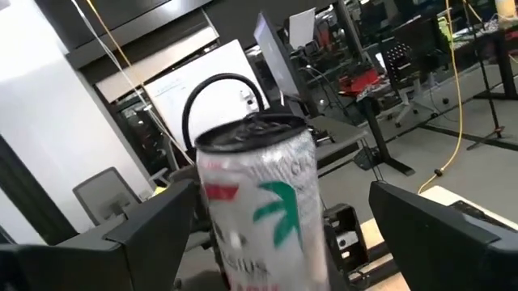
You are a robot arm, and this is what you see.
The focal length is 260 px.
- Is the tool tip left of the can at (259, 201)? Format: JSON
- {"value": false}
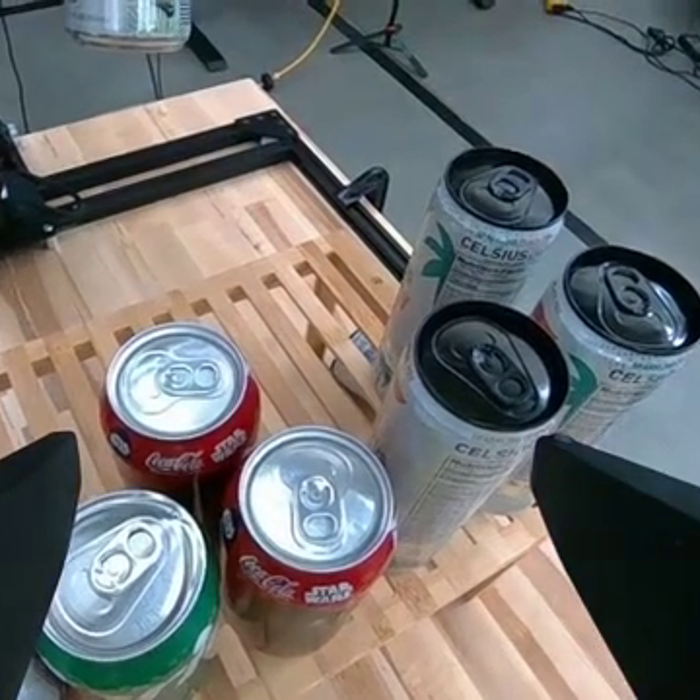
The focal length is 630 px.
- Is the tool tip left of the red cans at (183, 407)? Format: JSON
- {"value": false}
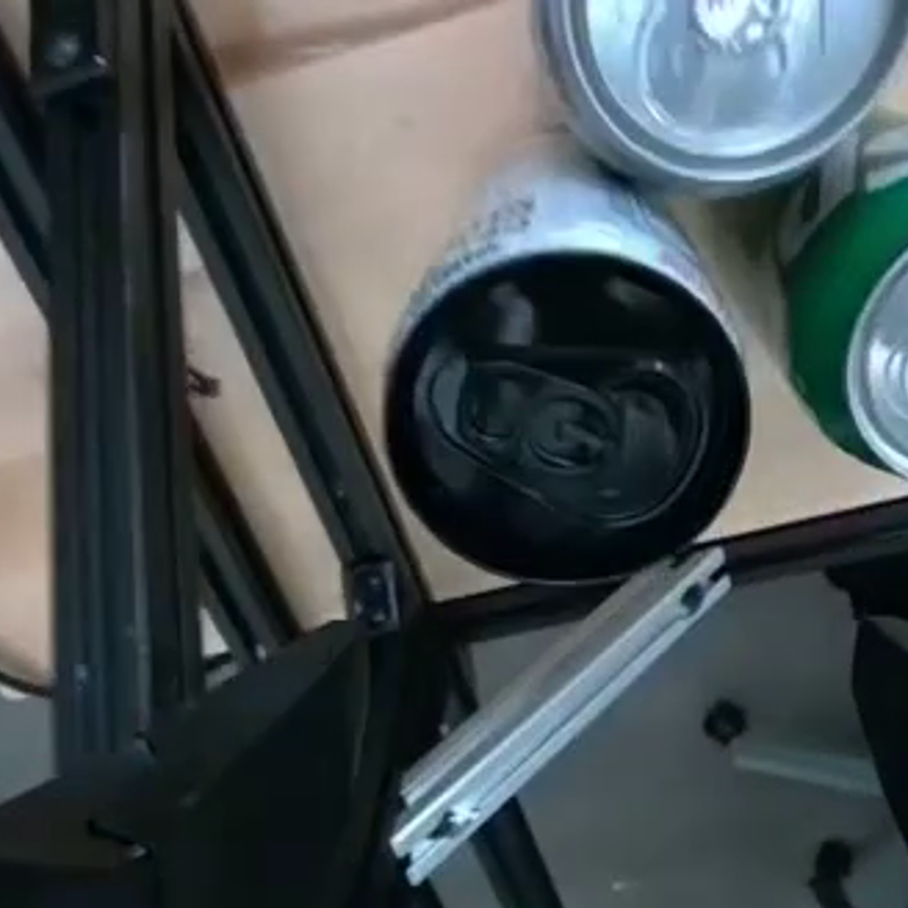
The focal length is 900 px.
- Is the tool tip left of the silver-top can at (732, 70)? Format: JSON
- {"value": true}
